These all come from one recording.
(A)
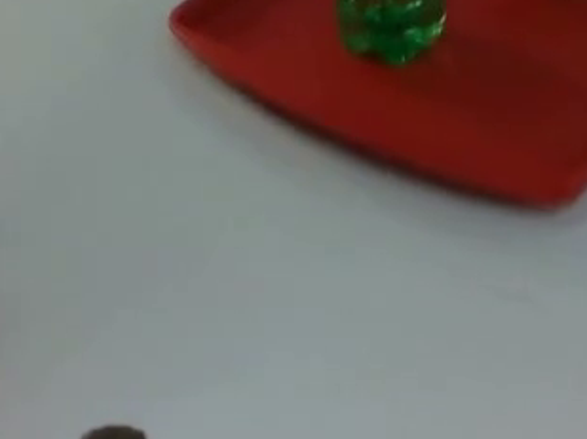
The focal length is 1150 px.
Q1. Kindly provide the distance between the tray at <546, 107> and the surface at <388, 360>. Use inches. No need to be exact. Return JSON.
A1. {"answer_in": 7}

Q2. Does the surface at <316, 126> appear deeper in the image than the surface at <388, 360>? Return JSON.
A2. {"answer": true}

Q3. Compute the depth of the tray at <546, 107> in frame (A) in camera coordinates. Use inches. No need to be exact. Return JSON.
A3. {"answer_in": 25}

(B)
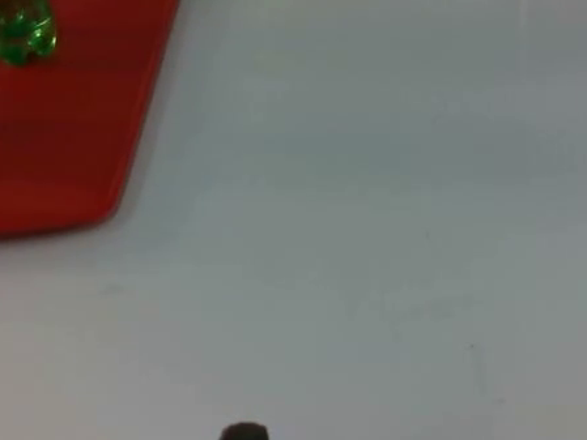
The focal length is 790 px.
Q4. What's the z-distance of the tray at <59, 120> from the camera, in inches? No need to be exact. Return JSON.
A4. {"answer_in": 24}

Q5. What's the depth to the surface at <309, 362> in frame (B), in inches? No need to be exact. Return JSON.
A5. {"answer_in": 18}

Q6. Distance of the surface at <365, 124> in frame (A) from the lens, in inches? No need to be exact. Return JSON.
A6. {"answer_in": 24}

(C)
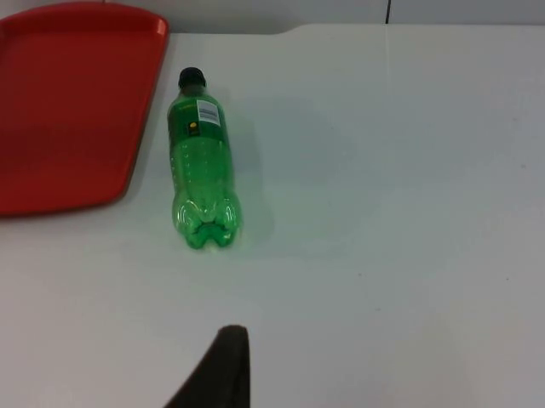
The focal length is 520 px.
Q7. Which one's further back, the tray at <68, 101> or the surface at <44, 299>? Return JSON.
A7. {"answer": "tray at <68, 101>"}

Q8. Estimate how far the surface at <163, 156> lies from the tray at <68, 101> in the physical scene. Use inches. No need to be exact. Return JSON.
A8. {"answer_in": 6}

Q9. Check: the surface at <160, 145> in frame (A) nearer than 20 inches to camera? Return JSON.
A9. {"answer": false}

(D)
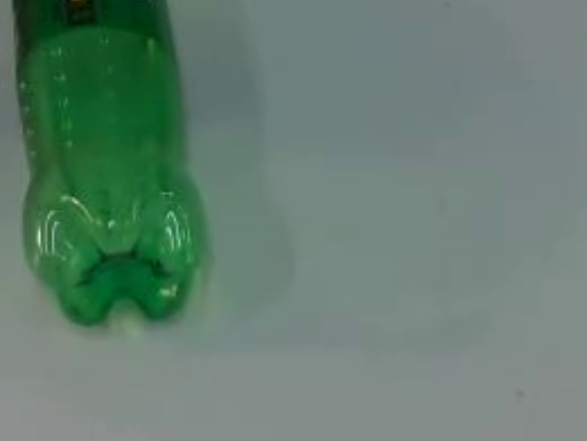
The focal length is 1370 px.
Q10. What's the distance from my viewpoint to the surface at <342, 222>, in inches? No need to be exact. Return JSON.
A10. {"answer_in": 20}

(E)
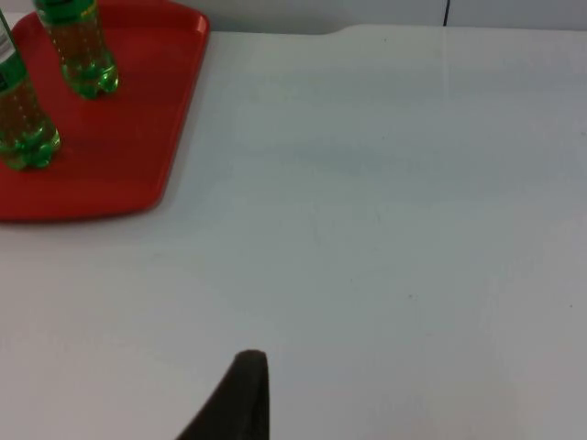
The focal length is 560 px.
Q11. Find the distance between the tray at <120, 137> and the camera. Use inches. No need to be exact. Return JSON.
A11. {"answer_in": 23}

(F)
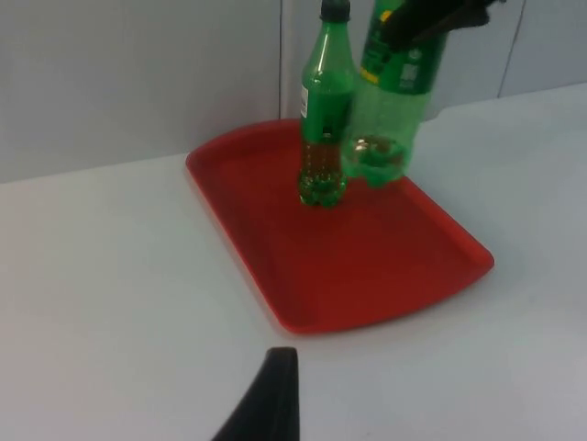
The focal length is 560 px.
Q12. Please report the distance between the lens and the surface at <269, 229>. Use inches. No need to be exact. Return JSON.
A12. {"answer_in": 26}

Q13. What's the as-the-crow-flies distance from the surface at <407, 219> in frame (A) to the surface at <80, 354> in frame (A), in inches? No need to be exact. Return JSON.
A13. {"answer_in": 7}

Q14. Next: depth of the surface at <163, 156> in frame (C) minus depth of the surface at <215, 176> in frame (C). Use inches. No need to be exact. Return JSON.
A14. {"answer_in": 3}

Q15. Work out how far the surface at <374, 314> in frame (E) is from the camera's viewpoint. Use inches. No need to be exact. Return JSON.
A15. {"answer_in": 18}

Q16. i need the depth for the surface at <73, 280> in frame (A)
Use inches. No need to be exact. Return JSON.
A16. {"answer_in": 21}

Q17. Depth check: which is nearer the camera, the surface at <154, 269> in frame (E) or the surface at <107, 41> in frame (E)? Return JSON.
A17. {"answer": "surface at <154, 269> in frame (E)"}

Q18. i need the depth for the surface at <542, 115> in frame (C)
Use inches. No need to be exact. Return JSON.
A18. {"answer_in": 23}

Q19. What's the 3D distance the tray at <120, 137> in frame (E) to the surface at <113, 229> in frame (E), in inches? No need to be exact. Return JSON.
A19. {"answer_in": 5}

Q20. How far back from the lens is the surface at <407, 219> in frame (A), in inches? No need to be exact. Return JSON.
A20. {"answer_in": 22}

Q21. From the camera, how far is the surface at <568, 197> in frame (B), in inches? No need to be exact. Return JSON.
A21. {"answer_in": 21}

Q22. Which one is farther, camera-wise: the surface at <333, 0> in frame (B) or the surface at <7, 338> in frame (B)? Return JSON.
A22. {"answer": "surface at <333, 0> in frame (B)"}

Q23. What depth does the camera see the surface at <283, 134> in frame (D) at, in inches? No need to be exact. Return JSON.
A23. {"answer_in": 21}

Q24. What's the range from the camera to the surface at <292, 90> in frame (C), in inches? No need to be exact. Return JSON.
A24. {"answer_in": 25}

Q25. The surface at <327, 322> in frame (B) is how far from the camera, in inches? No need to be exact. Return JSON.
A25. {"answer_in": 18}

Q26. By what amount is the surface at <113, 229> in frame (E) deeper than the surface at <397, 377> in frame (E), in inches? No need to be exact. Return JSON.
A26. {"answer_in": 4}

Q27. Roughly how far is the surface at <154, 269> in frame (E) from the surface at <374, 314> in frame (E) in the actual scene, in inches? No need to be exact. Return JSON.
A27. {"answer_in": 8}

